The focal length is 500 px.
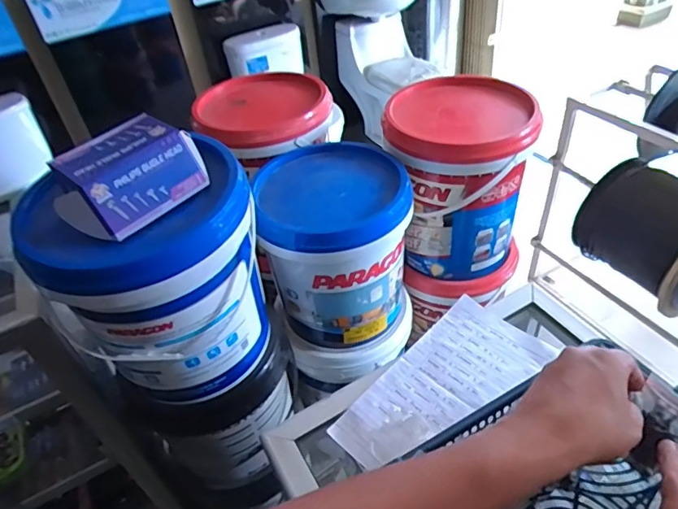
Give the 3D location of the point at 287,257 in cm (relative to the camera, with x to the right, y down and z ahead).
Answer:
(-8.9, 0.5, 85.7)

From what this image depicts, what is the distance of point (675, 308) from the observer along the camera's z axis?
1244 mm

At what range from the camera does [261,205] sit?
861 mm

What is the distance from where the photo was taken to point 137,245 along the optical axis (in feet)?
1.974

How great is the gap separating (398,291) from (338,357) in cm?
18.5

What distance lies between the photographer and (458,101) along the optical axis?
40.59 inches

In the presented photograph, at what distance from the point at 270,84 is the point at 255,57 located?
50.75 inches

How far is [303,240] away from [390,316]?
0.966ft

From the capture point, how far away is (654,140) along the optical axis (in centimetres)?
137.8

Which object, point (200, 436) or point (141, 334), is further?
point (200, 436)

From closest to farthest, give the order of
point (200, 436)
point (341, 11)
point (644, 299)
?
point (200, 436) → point (644, 299) → point (341, 11)

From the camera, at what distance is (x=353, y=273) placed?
0.873 metres

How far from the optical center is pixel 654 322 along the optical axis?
158.9cm

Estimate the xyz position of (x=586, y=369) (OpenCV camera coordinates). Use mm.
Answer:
(193, 90, 389)

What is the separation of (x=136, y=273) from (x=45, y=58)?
1.172 metres

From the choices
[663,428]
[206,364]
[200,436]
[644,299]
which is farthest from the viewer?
[644,299]

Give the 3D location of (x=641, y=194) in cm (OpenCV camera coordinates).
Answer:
(81.5, -16.1, 134.2)

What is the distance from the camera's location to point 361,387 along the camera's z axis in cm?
55.4

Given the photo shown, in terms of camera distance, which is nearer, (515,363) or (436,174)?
(515,363)

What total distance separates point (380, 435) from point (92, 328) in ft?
1.334

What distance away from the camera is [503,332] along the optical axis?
600 millimetres

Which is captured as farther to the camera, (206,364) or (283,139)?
(283,139)

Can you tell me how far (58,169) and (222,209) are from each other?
0.187 meters
